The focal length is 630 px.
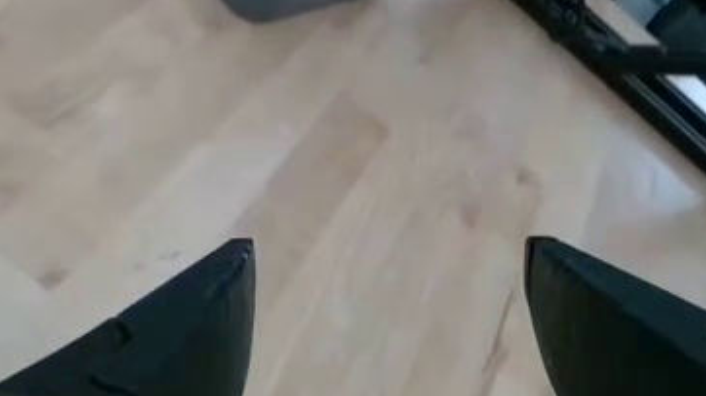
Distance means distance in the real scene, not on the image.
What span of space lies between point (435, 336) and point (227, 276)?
343 mm

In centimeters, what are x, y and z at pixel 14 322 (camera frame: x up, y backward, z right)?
(-5.8, -29.2, -15.7)

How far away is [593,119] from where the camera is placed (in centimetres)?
63.7

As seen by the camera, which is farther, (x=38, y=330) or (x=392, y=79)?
(x=392, y=79)

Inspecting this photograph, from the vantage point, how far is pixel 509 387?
429mm

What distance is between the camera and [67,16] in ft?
1.235

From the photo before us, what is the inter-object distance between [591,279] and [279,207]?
318 mm

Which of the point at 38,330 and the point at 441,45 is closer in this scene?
the point at 38,330

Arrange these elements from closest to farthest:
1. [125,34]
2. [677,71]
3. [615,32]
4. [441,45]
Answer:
[125,34] < [441,45] < [677,71] < [615,32]

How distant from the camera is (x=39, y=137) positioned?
336 millimetres

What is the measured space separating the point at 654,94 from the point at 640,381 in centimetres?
69.8

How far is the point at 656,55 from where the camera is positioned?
653 millimetres

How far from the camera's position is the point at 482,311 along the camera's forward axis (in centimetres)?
44.7

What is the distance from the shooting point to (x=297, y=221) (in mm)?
400

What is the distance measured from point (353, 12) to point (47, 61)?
0.837ft

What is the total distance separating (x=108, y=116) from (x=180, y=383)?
325 millimetres

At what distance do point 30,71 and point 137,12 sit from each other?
87 mm

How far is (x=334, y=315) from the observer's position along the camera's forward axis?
15.08 inches

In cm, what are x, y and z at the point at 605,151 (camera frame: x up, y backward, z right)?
(4.7, -62.2, 24.6)

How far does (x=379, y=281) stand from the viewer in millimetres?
412

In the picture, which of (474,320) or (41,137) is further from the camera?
(474,320)

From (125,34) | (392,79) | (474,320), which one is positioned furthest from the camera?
(392,79)

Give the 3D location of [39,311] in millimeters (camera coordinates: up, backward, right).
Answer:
(-54, -300, -150)
